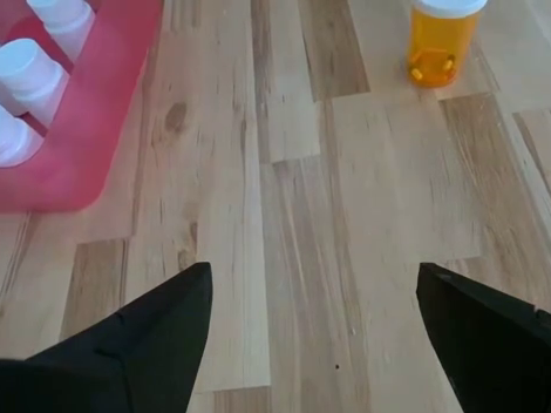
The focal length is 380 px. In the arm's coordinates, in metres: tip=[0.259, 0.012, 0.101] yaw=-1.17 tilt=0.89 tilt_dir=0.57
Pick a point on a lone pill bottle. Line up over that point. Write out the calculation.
Lone pill bottle: pixel (441, 42)
Going straight down, the gripper lands at: (343, 348)
Error right in the image ≈ 0.078 m
Error up in the image ≈ 0.178 m
Image right, in the arm's axes = (cos(yaw), sin(yaw)) = (cos(-1.17), sin(-1.17)) = (0.390, -0.921)
Image up, in the arm's axes = (-sin(yaw), cos(yaw)) = (0.921, 0.390)
Move = error right · image right + error up · image up = 0.078 · (0.390, -0.921) + 0.178 · (0.921, 0.390) = (0.194, -0.002) m
New position = tip + move = (0.259, 0.012) + (0.194, -0.002) = (0.453, 0.010) m
Length of the move = √(0.194² + (-0.002)²) = 0.194 m
Already lined up (within 0.02 m)? 0.194 ≥ 0.02, so no
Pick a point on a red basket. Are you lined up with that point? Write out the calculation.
Red basket: pixel (103, 140)
Going straight down, the gripper lands at: (343, 348)
Error right in the image ≈ -0.166 m
Error up in the image ≈ 0.149 m
Image right, in the arm's axes = (cos(yaw), sin(yaw)) = (cos(-1.17), sin(-1.17)) = (0.390, -0.921)
Image up, in the arm's axes = (-sin(yaw), cos(yaw)) = (0.921, 0.390)
Move = error right · image right + error up · image up = -0.166 · (0.390, -0.921) + 0.149 · (0.921, 0.390) = (0.072, 0.211) m
New position = tip + move = (0.259, 0.012) + (0.072, 0.211) = (0.331, 0.223) m
Length of the move = √(0.072² + 0.211²) = 0.223 m
Lined up (within 0.02 m)? 0.223 ≥ 0.02, so no
